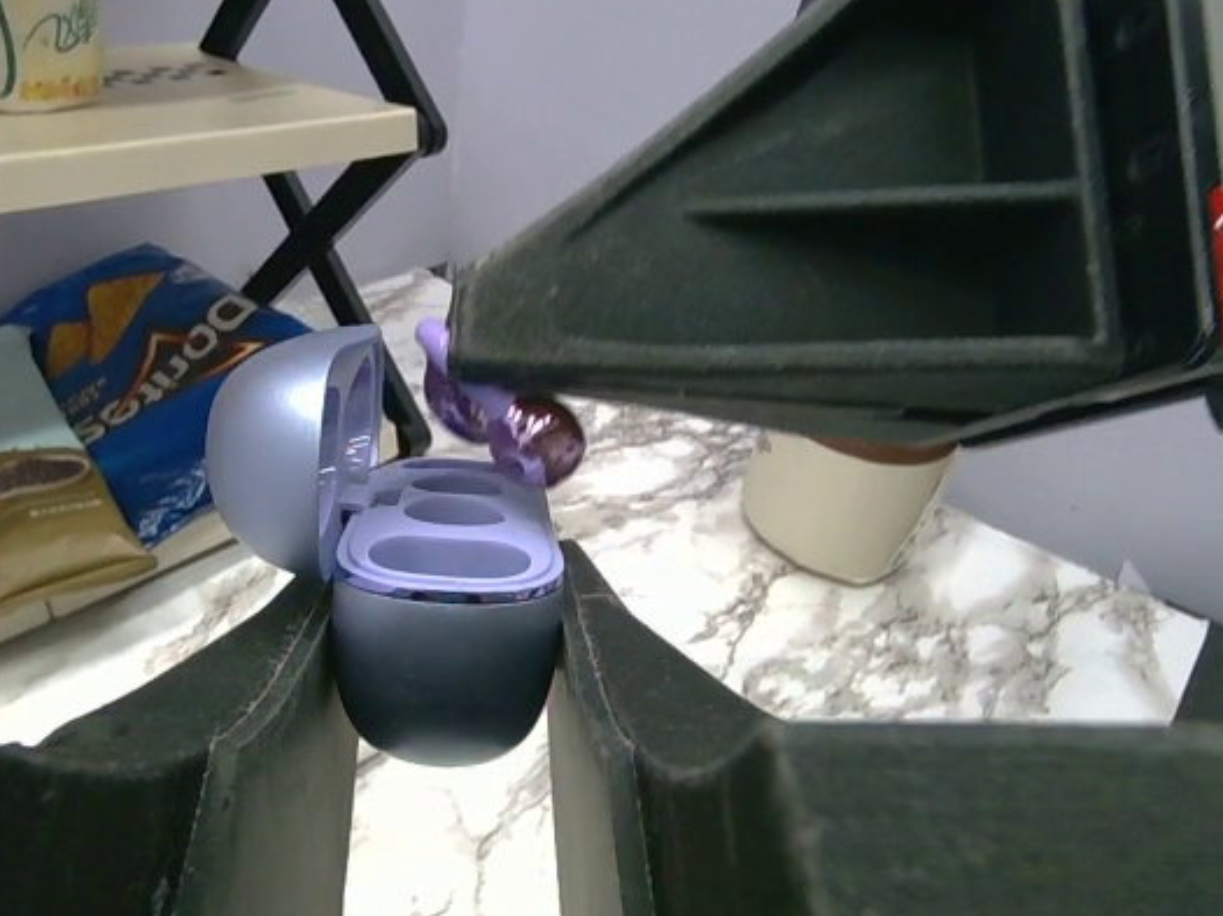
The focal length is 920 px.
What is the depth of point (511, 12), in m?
0.81
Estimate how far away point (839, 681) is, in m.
0.48
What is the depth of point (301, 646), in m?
0.09
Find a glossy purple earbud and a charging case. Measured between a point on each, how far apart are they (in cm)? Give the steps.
Glossy purple earbud: pixel (532, 437), depth ≈ 12.2 cm
Charging case: pixel (439, 553), depth ≈ 10.7 cm
Difference across the image ≈ 1.8 cm
Depth difference = 12.2 - 10.7 = 1.5 cm
Distance = √(difference across the image² + depth difference²) = √(1.8² + 1.5²) = 2.3 cm
